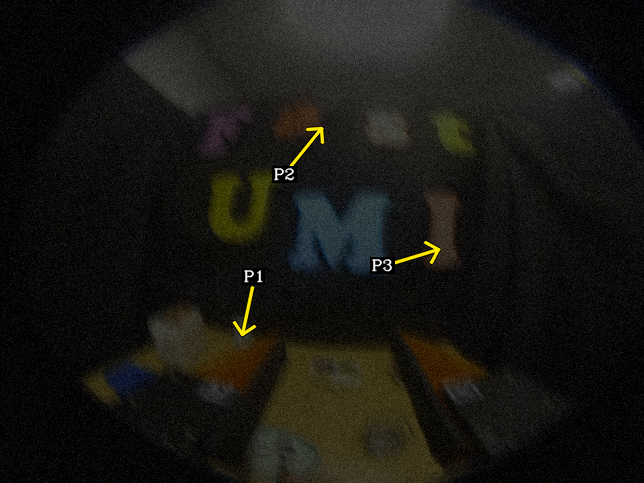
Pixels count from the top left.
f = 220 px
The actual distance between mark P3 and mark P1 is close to 71.2 centimetres.
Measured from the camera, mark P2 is 75.2 centimetres away.
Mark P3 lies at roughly 68.6 centimetres from the camera.
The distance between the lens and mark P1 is 56.6 centimetres.
